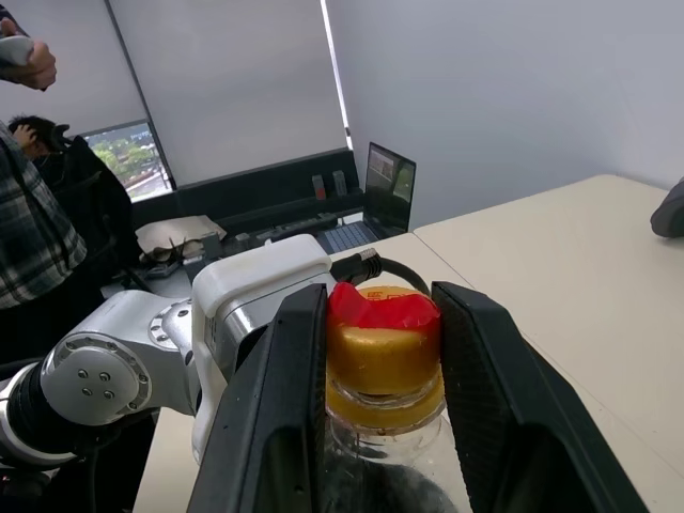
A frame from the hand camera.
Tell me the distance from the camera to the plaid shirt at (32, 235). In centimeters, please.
Approximately 88.5 cm
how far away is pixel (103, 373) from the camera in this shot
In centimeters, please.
Approximately 22.5 cm
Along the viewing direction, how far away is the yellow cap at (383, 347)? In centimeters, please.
Approximately 8.4 cm
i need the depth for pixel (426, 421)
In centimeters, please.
Approximately 9.6 cm
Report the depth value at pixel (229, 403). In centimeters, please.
Approximately 6.3 cm
